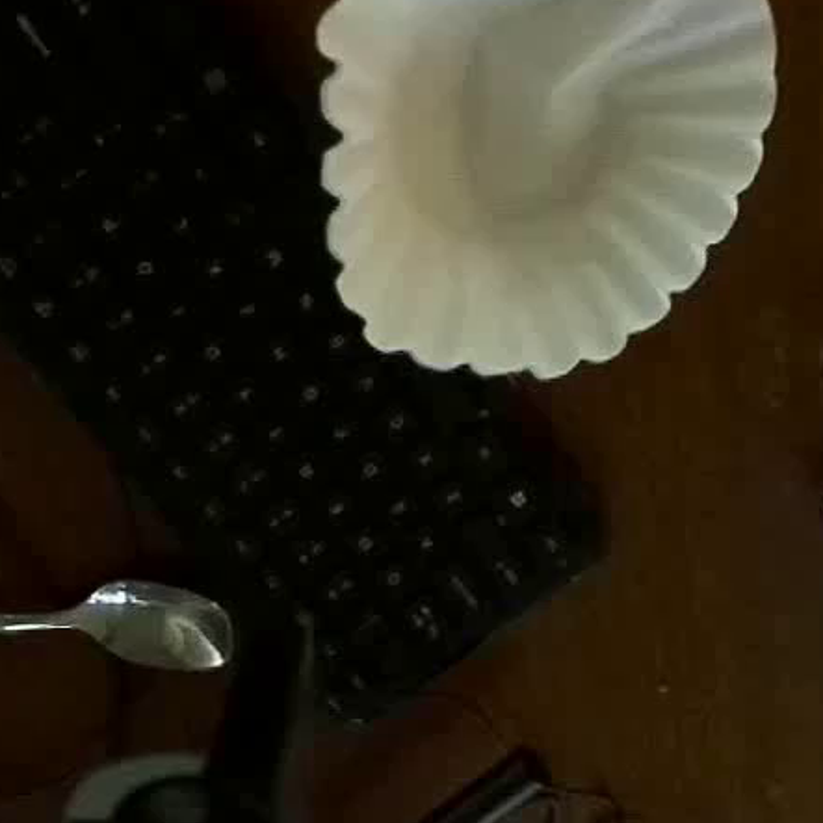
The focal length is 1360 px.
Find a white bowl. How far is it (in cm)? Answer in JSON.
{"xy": [547, 30], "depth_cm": 46.8}
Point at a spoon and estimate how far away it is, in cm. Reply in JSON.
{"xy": [151, 621], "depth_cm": 54.4}
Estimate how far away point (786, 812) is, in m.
0.620
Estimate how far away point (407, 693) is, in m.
0.558
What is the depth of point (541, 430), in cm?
52.9
